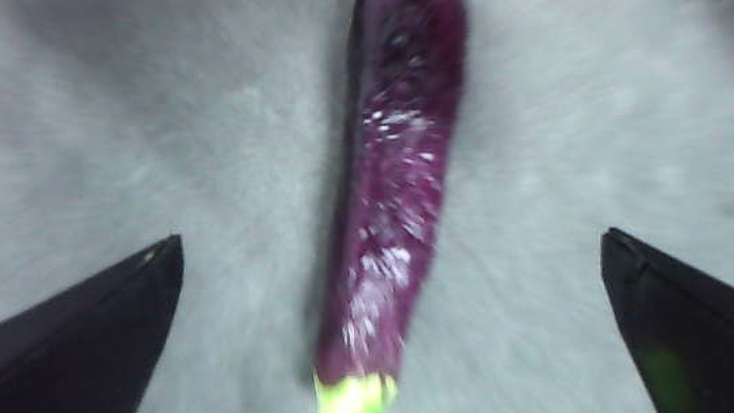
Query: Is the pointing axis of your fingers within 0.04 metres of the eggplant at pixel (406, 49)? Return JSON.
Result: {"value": true}
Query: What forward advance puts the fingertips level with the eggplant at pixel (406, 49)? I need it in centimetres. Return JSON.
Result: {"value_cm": 8.5}
